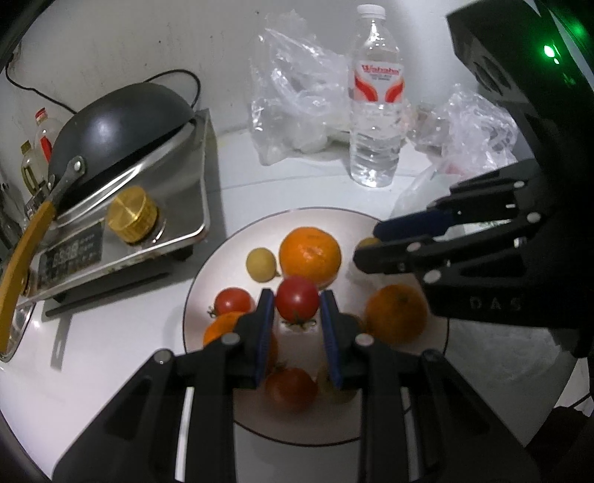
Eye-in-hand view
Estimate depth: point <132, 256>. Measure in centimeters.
Roughly 13.6 cm.
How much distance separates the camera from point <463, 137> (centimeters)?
Roughly 22.3 cm.
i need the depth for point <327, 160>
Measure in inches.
Roughly 13.0 in.
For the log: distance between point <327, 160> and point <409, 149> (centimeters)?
Roughly 16.4 cm.
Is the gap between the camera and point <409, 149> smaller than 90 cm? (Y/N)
Y.
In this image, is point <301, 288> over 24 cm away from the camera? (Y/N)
N.
